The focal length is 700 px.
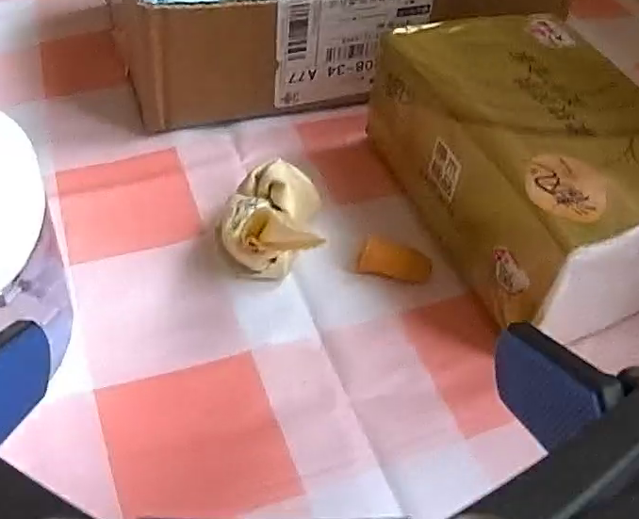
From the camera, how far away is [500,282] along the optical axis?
0.794 ft

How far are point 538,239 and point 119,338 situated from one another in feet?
0.482

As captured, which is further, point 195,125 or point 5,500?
point 195,125

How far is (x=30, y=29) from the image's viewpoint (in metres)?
0.367

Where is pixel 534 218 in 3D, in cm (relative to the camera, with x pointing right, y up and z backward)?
(6.9, 1.2, -21.7)

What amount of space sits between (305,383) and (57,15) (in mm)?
276

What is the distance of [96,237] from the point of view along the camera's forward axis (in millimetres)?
272

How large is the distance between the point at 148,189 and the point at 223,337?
0.271 ft

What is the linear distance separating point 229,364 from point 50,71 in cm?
20.3

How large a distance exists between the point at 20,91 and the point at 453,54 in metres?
0.217

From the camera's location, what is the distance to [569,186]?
0.222 meters

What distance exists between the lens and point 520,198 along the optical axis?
0.730 feet

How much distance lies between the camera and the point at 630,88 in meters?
0.266

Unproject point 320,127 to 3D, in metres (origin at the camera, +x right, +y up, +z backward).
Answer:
(0.001, 0.062, -0.325)

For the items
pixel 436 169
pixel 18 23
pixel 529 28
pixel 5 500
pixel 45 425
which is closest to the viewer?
pixel 5 500

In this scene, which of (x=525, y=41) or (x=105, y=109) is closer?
(x=525, y=41)

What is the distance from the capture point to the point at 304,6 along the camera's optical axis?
0.922 feet

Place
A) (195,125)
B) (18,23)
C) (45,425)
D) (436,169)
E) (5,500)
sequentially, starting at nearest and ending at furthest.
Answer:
(5,500) < (45,425) < (436,169) < (195,125) < (18,23)

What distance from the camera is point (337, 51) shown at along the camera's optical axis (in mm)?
307

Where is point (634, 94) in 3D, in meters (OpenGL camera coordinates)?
(0.131, 0.064, -0.264)

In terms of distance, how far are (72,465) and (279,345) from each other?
0.083 meters

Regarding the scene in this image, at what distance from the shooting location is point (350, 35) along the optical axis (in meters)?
0.301

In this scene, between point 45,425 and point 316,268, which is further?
point 316,268
